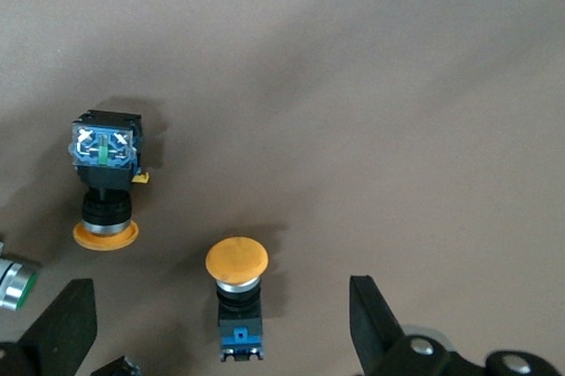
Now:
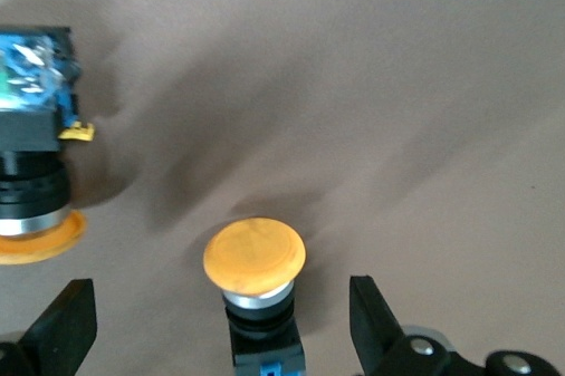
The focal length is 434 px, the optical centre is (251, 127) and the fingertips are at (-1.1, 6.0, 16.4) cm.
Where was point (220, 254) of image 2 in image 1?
[216, 257]
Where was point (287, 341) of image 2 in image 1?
[252, 315]
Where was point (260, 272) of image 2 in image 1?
[238, 271]
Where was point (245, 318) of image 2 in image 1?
[227, 297]
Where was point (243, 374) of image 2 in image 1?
[224, 332]
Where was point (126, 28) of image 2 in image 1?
[173, 118]
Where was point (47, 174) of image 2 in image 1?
[121, 201]
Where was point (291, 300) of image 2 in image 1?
[258, 289]
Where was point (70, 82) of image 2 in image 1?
[139, 149]
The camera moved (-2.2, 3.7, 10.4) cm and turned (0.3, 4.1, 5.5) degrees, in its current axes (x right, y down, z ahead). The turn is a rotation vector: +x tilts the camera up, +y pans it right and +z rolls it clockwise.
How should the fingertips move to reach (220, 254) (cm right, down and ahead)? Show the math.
In image 1: (216, 257)
Lens distortion: small
With the camera's turn undone = (216, 257) rotated by (-0.3, -4.1, -5.5) degrees = (197, 265)
Disparity in x = 197 - 220 = -23 px
Pixels from centre = 197 - 251 = -54 px
Depth = (focal length * move right - pixels from centre * move ahead) / disparity = (434 * (-2.2) - (-54) * 10.4) / (-23) = (-954.8 - (-561.6)) / (-23) = -393.2 / (-23) = 17.1 cm
Right of the camera = (x - centre x) * depth / focal length = (220 - 251) * 17.1 / 434 = -1.2 cm
Down from the camera = (y - centre y) * depth / focal length = (254 - 127) * 17.1 / 434 = 5.0 cm
From the fingertips = (right, down, depth) - fingertips = (-1.2, 5.0, 17.1) - (-1.1, 6.0, 16.4) = (-0.1, -1.0, 0.7) cm
Between the fingers? maybe
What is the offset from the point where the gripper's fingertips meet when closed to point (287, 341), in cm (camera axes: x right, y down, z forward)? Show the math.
In image 1: (252, 315)
Lens distortion: small
With the camera's turn undone = (252, 315) rotated by (-0.3, -4.1, -5.5) degrees = (239, 318)
Disparity in x = 239 - 287 = -48 px
Pixels from centre = 239 - 251 = -12 px
Depth = (focal length * move right - pixels from centre * move ahead) / disparity = (434 * (-2.2) - (-12) * 10.4) / (-48) = (-954.8 - (-124.8)) / (-48) = -830 / (-48) = 17.3 cm
Right of the camera = (x - centre x) * depth / focal length = (287 - 251) * 17.3 / 434 = 1.4 cm
Down from the camera = (y - centre y) * depth / focal length = (341 - 127) * 17.3 / 434 = 8.5 cm
From the fingertips = (right, down, depth) - fingertips = (1.4, 8.5, 17.3) - (-1.1, 6.0, 16.4) = (2.5, 2.5, 0.9) cm
Between the fingers? no
